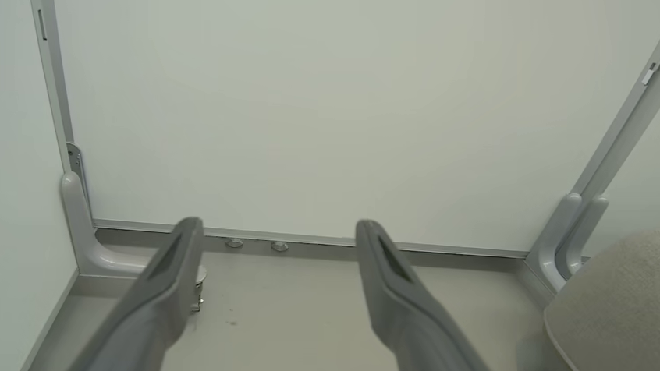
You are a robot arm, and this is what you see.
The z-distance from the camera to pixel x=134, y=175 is 64 centimetres.
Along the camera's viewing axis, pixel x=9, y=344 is 37 centimetres out.
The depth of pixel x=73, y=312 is 58 centimetres.
